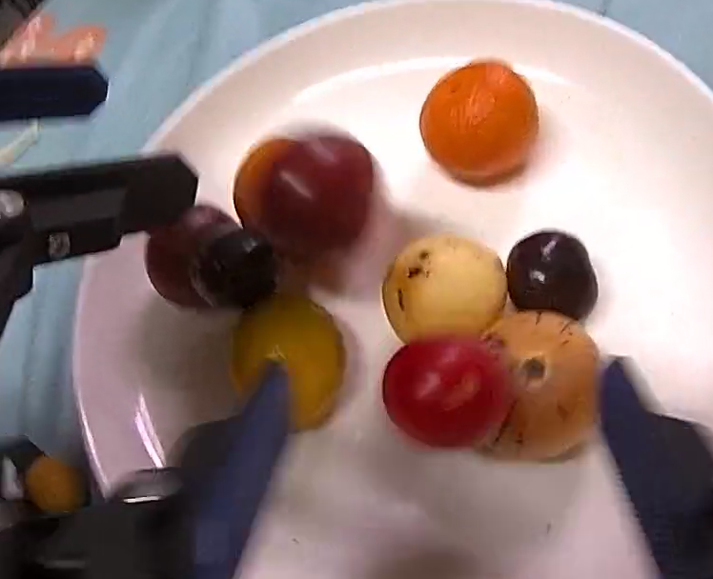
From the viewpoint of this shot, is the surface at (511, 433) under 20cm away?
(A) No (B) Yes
(B) Yes

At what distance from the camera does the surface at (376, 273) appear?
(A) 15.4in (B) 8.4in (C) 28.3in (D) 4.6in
(B) 8.4in

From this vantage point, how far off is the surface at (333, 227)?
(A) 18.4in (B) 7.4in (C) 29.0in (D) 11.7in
(B) 7.4in

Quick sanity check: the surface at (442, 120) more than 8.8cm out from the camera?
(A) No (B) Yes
(B) Yes

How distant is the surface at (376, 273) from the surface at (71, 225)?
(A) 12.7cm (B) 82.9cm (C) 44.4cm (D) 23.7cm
(A) 12.7cm

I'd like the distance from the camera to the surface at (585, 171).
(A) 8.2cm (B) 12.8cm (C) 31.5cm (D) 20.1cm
(D) 20.1cm

